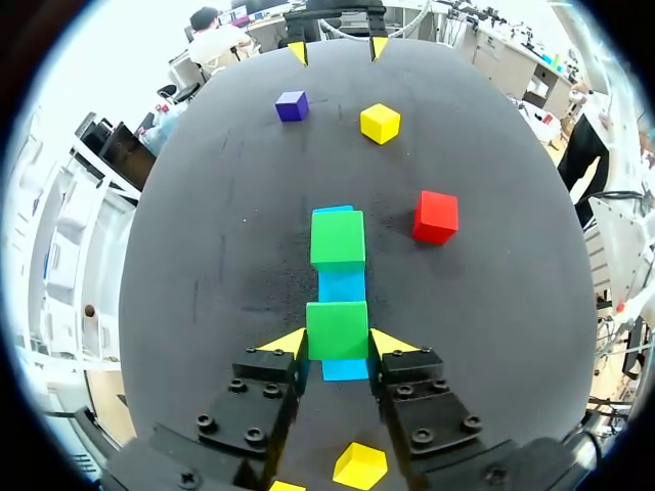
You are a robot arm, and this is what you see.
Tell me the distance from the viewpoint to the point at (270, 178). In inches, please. 8.3 in
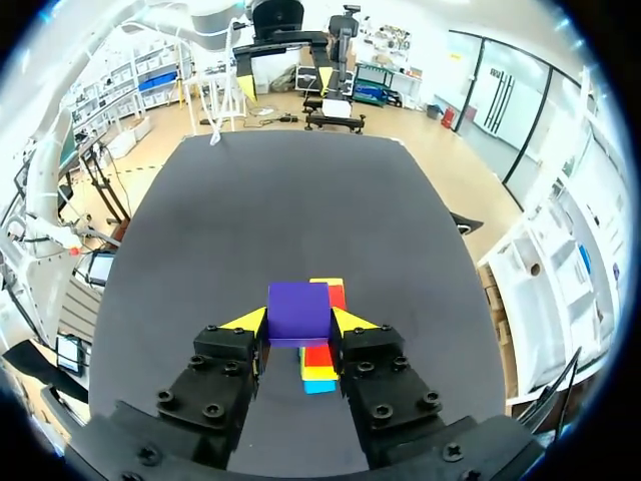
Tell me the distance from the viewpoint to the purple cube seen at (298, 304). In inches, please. 4.3 in
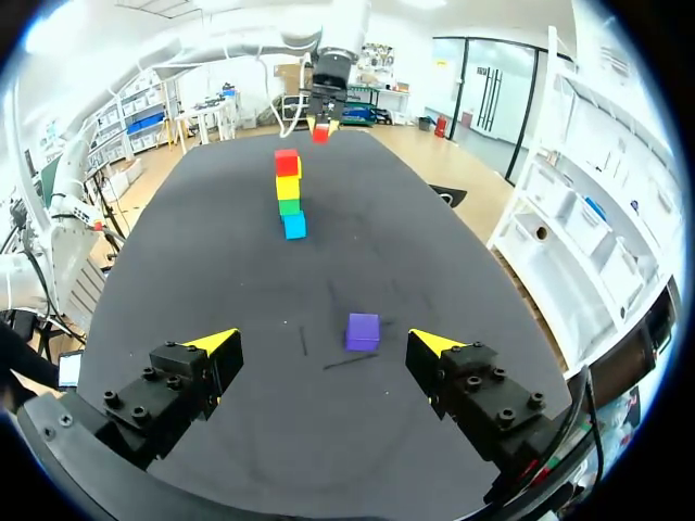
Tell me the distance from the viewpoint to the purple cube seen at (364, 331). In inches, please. 8.2 in
